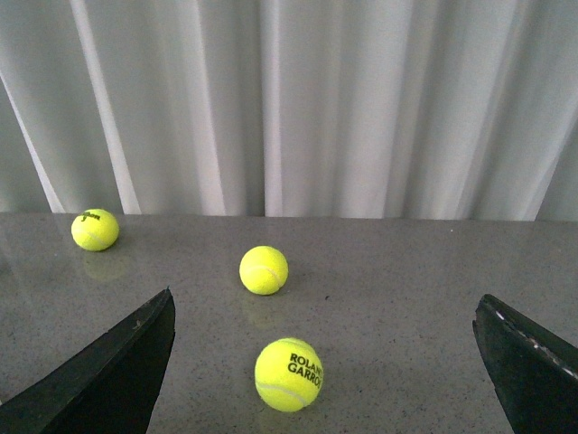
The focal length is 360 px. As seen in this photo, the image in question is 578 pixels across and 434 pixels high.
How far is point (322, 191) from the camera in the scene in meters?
0.705

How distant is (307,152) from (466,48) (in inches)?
11.81

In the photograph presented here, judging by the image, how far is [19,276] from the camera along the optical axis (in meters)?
0.542

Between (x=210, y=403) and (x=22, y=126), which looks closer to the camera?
(x=210, y=403)

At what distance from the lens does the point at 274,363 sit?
0.333 m

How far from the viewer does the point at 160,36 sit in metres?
0.564

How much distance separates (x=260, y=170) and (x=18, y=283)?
16.85 inches

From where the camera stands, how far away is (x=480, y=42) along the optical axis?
0.547 m

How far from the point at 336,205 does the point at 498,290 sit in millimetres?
320

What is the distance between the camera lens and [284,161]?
2.096ft

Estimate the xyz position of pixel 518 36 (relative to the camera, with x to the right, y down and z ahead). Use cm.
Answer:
(35.6, -28.6, 55.2)

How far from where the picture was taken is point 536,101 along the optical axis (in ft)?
2.000

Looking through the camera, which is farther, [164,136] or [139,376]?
[164,136]

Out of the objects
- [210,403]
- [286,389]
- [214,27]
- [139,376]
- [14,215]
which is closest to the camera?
[139,376]

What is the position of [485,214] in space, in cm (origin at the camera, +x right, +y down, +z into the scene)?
(40.7, -1.4, 74.2)

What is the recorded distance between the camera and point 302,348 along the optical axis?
0.351 meters

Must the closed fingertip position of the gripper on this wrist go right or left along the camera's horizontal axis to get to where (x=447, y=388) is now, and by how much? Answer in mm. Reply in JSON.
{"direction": "right", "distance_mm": 161}

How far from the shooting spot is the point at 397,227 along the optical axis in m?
0.679

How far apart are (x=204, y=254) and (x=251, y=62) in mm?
325

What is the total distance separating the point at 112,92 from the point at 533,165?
746 millimetres

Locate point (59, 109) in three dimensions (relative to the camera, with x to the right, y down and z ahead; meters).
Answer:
(-0.402, -0.195, 0.622)

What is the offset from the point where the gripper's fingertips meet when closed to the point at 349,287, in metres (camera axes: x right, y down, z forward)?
(0.080, 0.074, 0.424)

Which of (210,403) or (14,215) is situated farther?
(14,215)

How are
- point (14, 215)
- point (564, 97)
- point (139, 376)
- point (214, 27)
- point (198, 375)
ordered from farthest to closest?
point (14, 215), point (564, 97), point (214, 27), point (198, 375), point (139, 376)

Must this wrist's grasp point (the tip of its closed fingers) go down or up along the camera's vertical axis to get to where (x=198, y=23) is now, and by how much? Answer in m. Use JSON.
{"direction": "up", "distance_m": 0.312}

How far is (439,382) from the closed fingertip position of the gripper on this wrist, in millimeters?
360

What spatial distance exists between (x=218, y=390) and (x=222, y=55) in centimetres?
47.5
